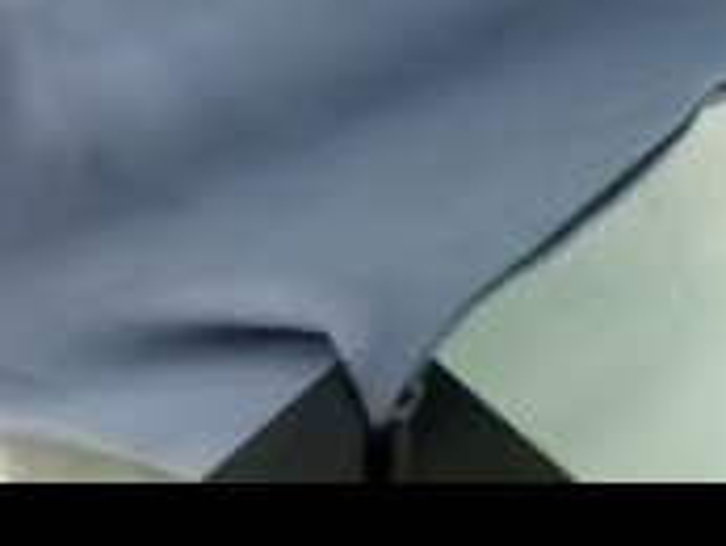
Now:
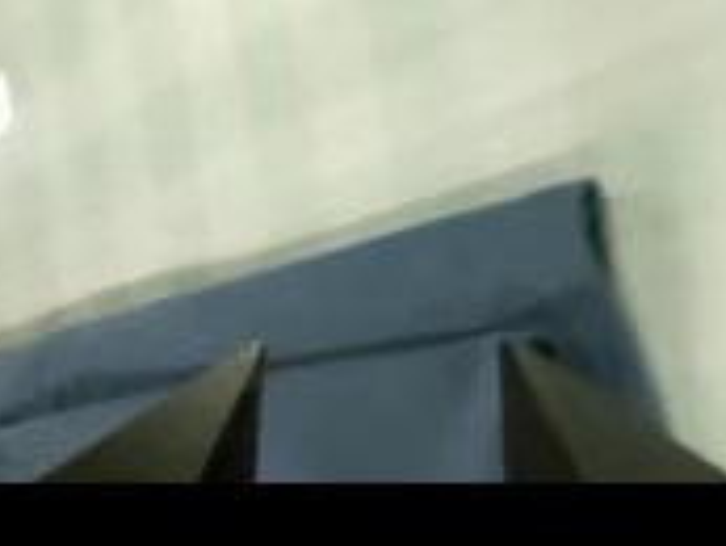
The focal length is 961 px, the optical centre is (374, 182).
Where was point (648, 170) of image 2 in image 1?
out of view
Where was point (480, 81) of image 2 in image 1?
out of view
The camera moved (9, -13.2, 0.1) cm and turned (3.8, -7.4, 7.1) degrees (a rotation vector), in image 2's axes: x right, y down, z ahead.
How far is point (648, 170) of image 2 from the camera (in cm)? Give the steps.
Same point in image 1: out of view, so can't triangulate
Estimated depth ≈ 28.4 cm
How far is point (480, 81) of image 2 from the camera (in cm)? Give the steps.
Same point in image 1: out of view, so can't triangulate
Estimated depth ≈ 32.3 cm
